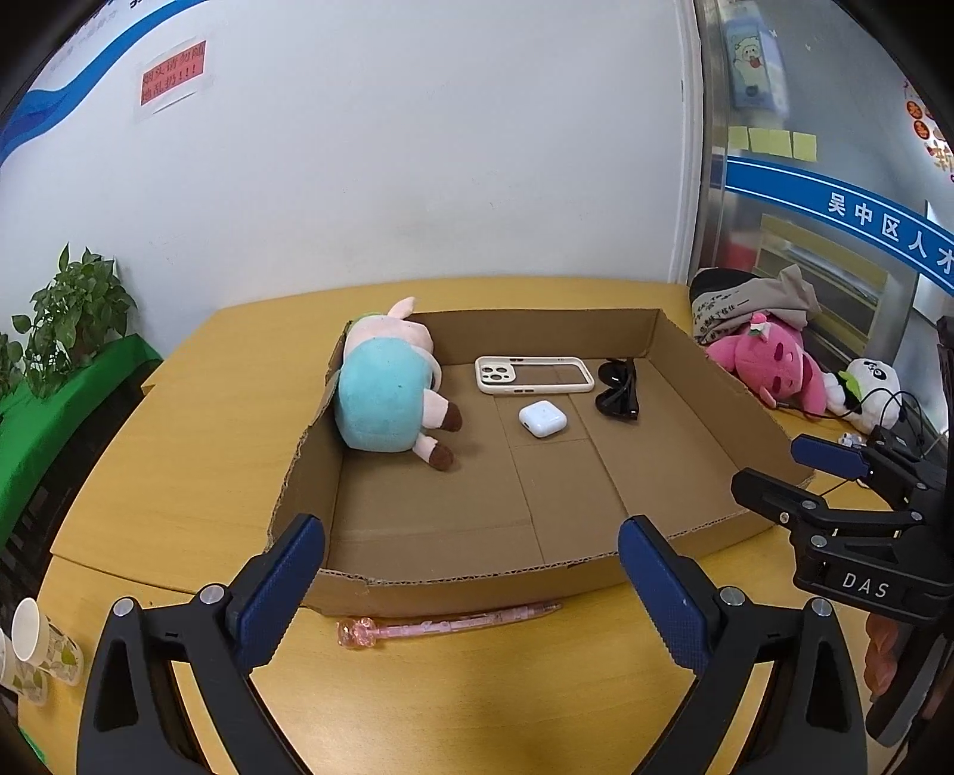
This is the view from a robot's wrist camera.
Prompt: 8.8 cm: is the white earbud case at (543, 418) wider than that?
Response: no

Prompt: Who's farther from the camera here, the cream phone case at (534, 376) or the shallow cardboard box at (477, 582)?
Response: the cream phone case

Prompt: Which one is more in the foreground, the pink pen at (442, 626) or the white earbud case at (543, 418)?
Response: the pink pen

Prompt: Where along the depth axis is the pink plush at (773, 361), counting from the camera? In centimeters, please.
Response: 40.4 cm

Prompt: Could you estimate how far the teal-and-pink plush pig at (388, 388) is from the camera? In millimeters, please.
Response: 305 mm

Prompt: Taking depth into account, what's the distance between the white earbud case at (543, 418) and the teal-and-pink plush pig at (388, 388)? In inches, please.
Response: 6.5 in

